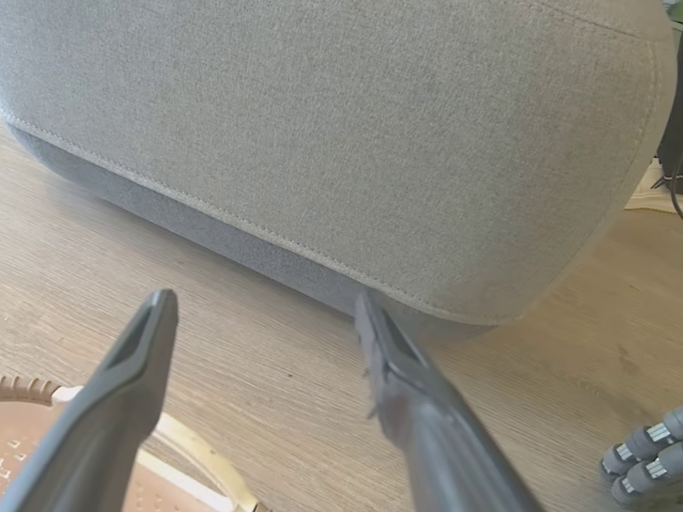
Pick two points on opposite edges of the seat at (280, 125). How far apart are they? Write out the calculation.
Physical size ≈ 53.8 cm
Edge pixels: (7, 125), (663, 125)
Size in the image = 663 − 7 = 656 px
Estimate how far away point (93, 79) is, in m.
0.376
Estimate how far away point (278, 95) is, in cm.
31.9
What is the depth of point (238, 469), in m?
0.371
